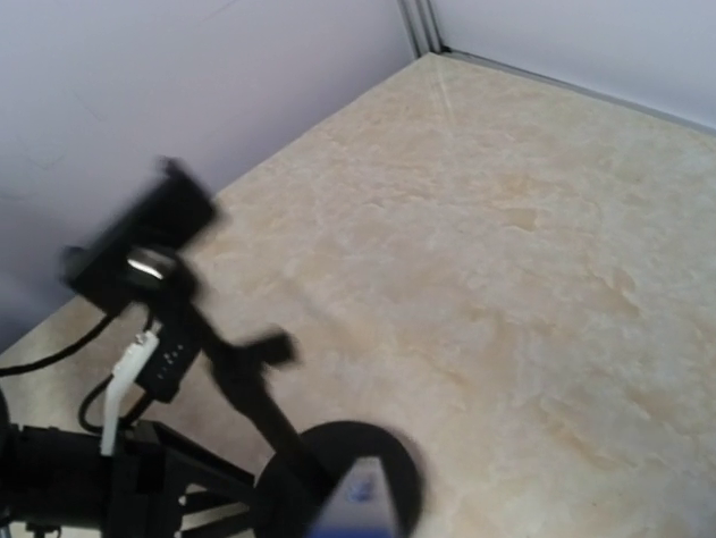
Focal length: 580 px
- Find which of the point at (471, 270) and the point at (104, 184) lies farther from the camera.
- the point at (104, 184)
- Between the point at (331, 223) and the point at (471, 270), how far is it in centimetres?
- around 16.4 centimetres
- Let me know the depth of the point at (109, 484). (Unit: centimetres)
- around 29.6 centimetres
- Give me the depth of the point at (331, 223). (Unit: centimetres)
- around 57.2 centimetres
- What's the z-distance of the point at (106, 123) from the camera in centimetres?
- around 61.9 centimetres
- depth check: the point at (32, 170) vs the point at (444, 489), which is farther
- the point at (32, 170)
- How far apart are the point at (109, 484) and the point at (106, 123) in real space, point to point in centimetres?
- around 45.7 centimetres
